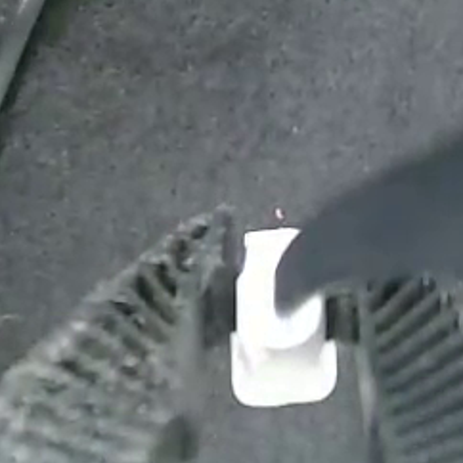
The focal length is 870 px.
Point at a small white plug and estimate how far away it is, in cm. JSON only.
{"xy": [274, 347], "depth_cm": 11.8}
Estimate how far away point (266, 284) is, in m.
0.12
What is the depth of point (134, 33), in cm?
17.0
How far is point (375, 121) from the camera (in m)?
0.17
